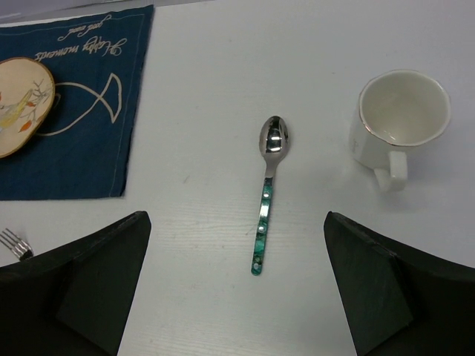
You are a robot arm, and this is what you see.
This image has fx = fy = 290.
Which way should I push the spoon near 274,135 to get it farther from the white ceramic cup near 403,111: left or right, from the camera's view? Answer: left
A lid slides in horizontally and hides the white ceramic cup near 403,111 only after hiding the spoon near 274,135. From which side of the image does it enter: left or right? Answer: left
